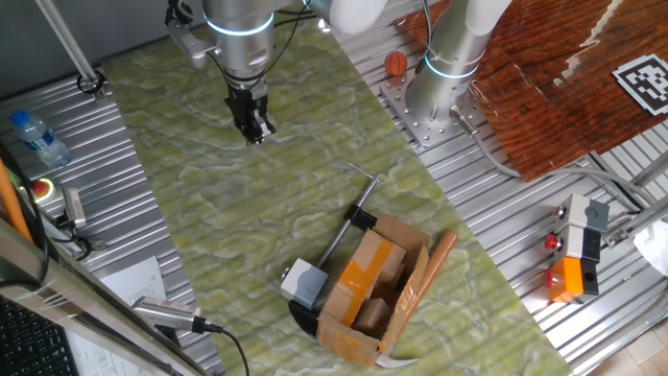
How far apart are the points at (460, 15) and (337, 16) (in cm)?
39.7
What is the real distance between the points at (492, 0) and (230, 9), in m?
0.498
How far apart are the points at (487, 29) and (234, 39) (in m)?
0.537
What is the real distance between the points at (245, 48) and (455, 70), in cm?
53.1
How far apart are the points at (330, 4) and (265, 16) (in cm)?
10.7
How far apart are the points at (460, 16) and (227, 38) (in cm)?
48.0
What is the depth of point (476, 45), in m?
0.997
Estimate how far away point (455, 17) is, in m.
0.951
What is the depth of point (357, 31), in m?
0.675
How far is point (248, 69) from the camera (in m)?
0.747
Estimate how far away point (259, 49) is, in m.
0.725
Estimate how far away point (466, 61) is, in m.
1.034
